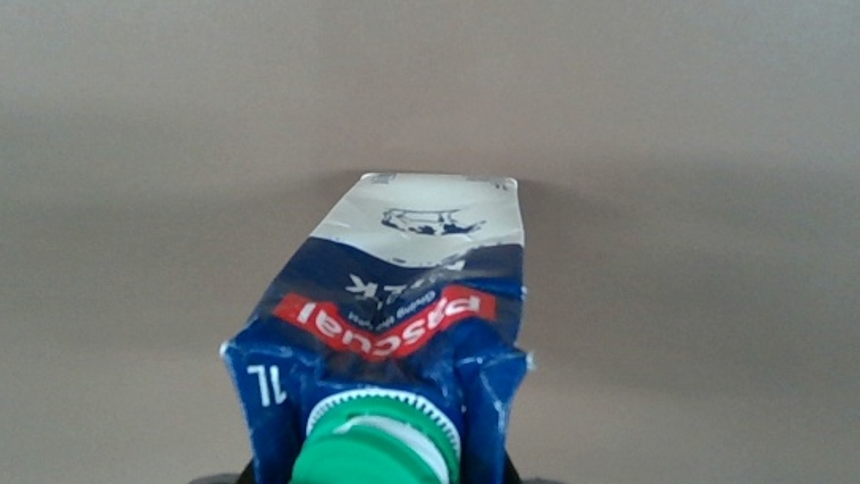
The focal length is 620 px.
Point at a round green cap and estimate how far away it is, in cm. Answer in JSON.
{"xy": [376, 467], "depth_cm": 10.9}
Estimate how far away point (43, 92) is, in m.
0.321
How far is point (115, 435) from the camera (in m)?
0.388
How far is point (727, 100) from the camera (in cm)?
30.5
